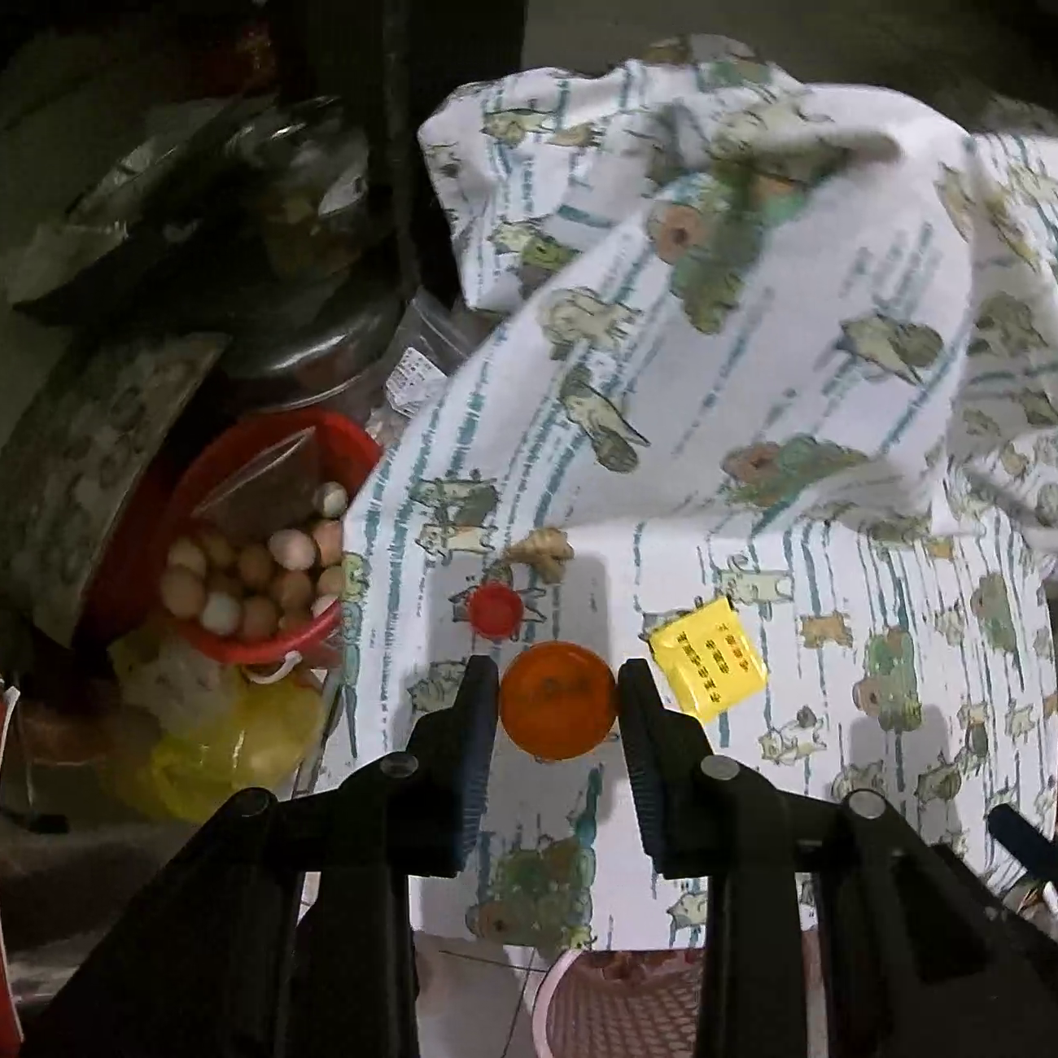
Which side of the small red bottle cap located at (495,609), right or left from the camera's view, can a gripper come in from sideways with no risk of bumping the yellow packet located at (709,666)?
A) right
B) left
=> B) left
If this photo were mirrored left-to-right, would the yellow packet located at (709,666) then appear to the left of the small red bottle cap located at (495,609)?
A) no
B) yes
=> B) yes
